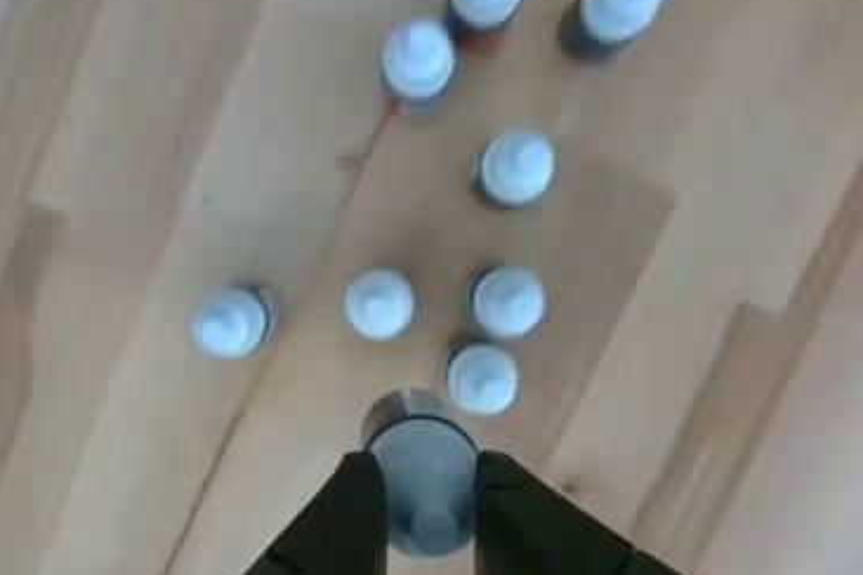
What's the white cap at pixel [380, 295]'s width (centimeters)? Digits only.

1.7

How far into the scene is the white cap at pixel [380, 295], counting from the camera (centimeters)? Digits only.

19.0

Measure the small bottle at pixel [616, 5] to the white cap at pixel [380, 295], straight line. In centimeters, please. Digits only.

8.9

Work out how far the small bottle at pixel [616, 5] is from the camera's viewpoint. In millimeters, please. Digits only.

182

